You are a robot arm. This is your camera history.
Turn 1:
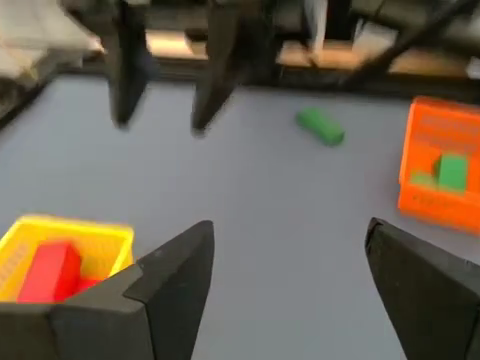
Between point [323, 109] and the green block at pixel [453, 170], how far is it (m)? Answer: Taking depth into account, the green block at pixel [453, 170] and point [323, 109] are 0.206 m apart.
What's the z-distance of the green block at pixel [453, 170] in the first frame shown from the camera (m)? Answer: The estimated depth of the green block at pixel [453, 170] in the first frame shown from the camera is 0.364 m.
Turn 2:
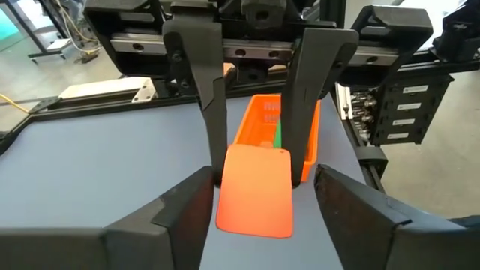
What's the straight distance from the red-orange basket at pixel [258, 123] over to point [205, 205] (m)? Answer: The Euclidean distance from the red-orange basket at pixel [258, 123] to point [205, 205] measures 0.348 m.
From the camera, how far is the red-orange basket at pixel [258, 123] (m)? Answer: From the viewpoint of this photo, the red-orange basket at pixel [258, 123] is 0.433 m away.
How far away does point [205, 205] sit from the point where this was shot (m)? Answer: The distance from the camera to point [205, 205] is 0.092 m.
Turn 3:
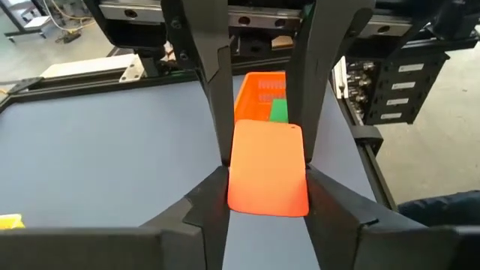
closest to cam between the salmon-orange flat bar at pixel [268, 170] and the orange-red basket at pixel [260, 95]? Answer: Of the salmon-orange flat bar at pixel [268, 170] and the orange-red basket at pixel [260, 95], the shallower in depth is the salmon-orange flat bar.
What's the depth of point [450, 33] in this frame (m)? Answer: Looking through the camera, point [450, 33] is about 0.462 m away.
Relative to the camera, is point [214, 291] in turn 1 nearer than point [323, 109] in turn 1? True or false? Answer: True
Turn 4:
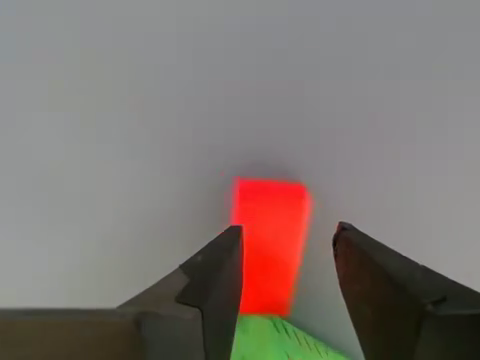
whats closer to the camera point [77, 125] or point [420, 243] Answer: Measured from the camera, the closer of point [77, 125] and point [420, 243] is point [77, 125].
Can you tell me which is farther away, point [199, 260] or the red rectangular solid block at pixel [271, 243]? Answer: Looking at point [199, 260] and the red rectangular solid block at pixel [271, 243], the one further back is the red rectangular solid block at pixel [271, 243].
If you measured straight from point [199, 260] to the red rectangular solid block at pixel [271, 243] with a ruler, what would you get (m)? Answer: Going straight from point [199, 260] to the red rectangular solid block at pixel [271, 243] covers 0.067 m.
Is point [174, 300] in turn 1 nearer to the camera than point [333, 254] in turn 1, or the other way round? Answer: Checking point [333, 254] in turn 1 against point [174, 300] in turn 1, the one with less depth is point [174, 300] in turn 1.
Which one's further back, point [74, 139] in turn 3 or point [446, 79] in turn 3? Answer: Comparing how far point [74, 139] in turn 3 and point [446, 79] in turn 3 are from the camera, the farther is point [446, 79] in turn 3.
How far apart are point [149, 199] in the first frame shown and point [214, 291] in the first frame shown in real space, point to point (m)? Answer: Taking depth into account, point [149, 199] in the first frame shown and point [214, 291] in the first frame shown are 0.145 m apart.
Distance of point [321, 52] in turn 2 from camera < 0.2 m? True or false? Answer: True
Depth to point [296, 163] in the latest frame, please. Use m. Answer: The camera is separated from point [296, 163] in the latest frame by 0.151 m.
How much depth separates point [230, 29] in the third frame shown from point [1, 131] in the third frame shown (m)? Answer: Depth-wise, point [1, 131] in the third frame shown exceeds point [230, 29] in the third frame shown by 0.381 m.
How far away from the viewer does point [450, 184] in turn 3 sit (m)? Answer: The z-distance from the camera to point [450, 184] in turn 3 is 1.103 m.
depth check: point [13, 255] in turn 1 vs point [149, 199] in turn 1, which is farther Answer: Of point [13, 255] in turn 1 and point [149, 199] in turn 1, the camera is farther from point [149, 199] in turn 1.
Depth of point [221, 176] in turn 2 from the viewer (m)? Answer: Point [221, 176] in turn 2 lies at roughly 0.119 m from the camera.
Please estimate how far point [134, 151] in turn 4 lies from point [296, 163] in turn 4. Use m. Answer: distance from point [134, 151] in turn 4 to point [296, 163] in turn 4 is roughly 0.074 m
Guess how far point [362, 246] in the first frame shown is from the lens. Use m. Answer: Seen from the camera, point [362, 246] in the first frame shown lies at a depth of 0.331 m.
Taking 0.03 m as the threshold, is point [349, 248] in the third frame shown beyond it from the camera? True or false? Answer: True
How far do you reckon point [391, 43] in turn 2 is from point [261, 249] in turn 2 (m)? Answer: From point [391, 43] in turn 2 to point [261, 249] in turn 2 it is 0.252 m.
